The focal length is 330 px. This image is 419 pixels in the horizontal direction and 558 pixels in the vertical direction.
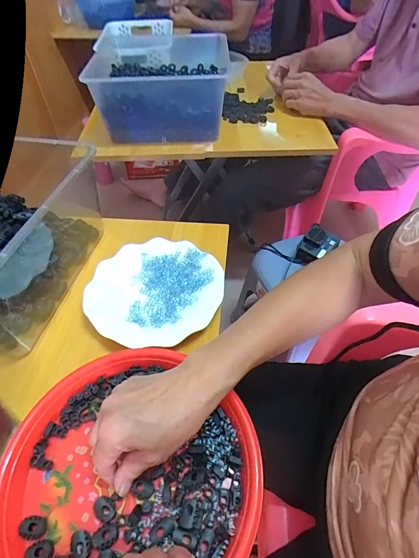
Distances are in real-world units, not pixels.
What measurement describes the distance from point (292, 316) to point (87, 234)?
38.0 centimetres

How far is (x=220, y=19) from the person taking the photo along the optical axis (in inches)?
53.53

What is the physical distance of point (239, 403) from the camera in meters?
0.341

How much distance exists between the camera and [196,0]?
1.346 meters

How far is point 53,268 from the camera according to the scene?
1.575 feet

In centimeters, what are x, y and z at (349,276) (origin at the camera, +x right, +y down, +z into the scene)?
(13.5, -0.3, 31.3)

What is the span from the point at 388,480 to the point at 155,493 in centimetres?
20.6

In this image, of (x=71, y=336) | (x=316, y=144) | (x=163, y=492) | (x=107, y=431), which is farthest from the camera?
(x=316, y=144)

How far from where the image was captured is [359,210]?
4.046 ft

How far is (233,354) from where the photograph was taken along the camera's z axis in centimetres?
28.8

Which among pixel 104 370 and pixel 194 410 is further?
pixel 104 370

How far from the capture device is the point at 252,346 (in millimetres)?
293

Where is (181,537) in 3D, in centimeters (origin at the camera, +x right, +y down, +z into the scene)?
(-2.5, 22.7, 28.6)

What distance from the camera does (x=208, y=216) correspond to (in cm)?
113.6

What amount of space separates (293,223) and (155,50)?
616 mm

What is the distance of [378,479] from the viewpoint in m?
0.276

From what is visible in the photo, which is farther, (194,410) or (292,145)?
(292,145)

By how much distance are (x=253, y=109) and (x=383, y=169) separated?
380 millimetres

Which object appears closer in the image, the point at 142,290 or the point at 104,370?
the point at 104,370

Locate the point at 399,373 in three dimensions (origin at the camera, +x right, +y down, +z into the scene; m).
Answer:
(0.206, 0.103, 0.354)

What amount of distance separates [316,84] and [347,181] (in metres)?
0.264

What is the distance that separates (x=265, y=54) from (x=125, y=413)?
1.660m

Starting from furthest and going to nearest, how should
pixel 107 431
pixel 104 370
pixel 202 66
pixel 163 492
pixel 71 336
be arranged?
pixel 202 66 → pixel 71 336 → pixel 104 370 → pixel 163 492 → pixel 107 431
